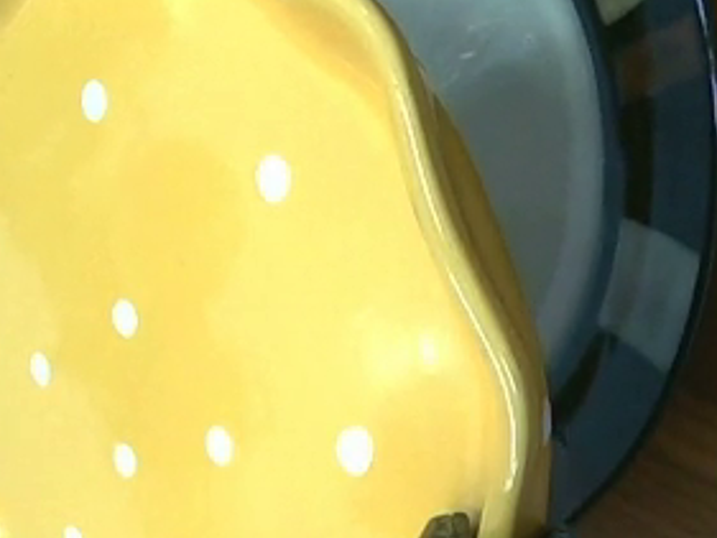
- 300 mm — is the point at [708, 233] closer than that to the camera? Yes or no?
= yes
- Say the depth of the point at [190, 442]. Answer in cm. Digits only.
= 18.8
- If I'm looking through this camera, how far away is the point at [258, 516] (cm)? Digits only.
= 17.7
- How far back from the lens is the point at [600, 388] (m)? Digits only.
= 0.221
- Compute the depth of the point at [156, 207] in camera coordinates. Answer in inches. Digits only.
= 7.5
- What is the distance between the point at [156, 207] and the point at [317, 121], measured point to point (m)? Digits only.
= 0.043
